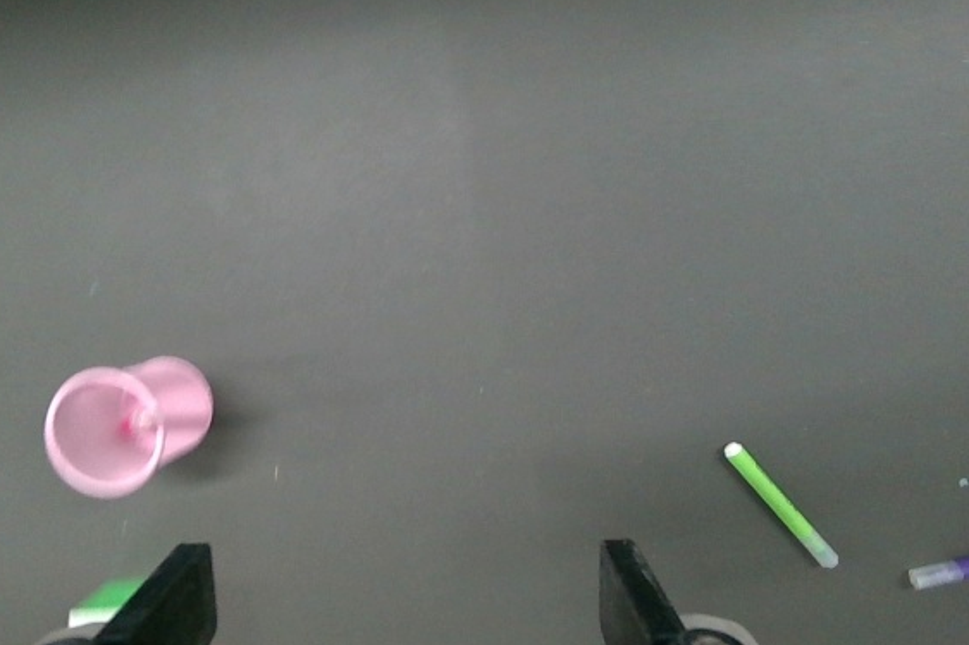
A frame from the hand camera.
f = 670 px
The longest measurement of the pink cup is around 13.1 cm.
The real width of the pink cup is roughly 8.8 cm.
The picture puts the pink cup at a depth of 55.6 cm.
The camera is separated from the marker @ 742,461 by 54.5 cm.
